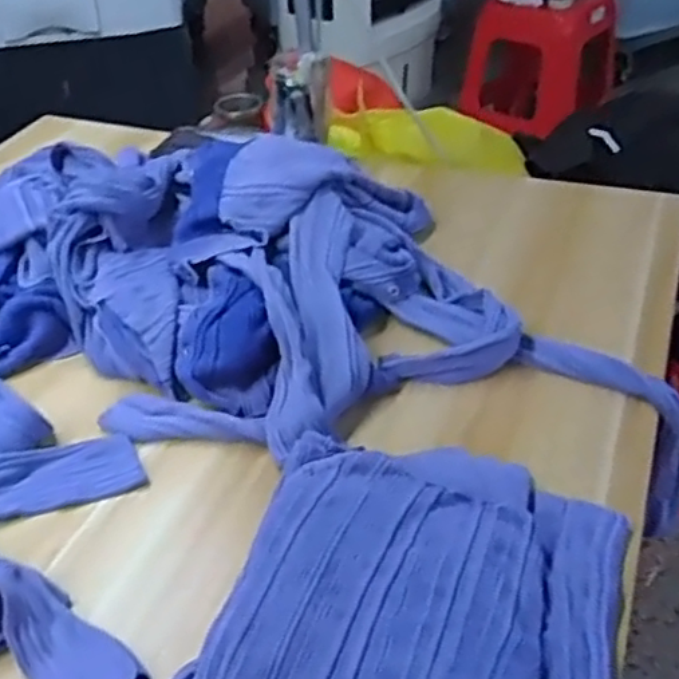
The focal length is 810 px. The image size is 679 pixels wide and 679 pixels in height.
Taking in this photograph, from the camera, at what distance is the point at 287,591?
549 millimetres

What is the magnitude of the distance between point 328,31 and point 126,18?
605 mm

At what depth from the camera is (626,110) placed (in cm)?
125.2

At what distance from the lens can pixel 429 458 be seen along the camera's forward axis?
662mm

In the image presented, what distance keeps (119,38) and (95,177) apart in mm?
1702

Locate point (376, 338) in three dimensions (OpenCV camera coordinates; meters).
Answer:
(0.038, -0.001, 0.856)

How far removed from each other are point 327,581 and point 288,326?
0.830 ft

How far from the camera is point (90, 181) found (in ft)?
2.790

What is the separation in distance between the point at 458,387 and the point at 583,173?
1.955 feet

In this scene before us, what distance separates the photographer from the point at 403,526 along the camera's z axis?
0.617m

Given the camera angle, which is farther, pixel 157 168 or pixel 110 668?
pixel 157 168

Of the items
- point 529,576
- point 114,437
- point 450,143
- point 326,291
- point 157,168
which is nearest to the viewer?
point 529,576

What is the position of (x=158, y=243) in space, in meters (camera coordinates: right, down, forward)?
(-0.205, -0.109, 0.907)

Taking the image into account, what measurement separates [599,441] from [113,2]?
6.758 feet

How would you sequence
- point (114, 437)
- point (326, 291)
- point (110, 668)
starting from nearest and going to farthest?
point (110, 668)
point (114, 437)
point (326, 291)

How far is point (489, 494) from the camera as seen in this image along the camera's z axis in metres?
0.639

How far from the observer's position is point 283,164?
90.8 centimetres

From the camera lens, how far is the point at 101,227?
33.95 inches

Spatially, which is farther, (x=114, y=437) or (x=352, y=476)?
(x=114, y=437)

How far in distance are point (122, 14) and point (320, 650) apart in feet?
7.191

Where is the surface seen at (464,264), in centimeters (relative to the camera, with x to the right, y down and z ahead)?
(16.1, -9.8, 109.0)

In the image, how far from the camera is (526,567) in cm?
59.8

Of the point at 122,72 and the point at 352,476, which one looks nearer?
the point at 352,476
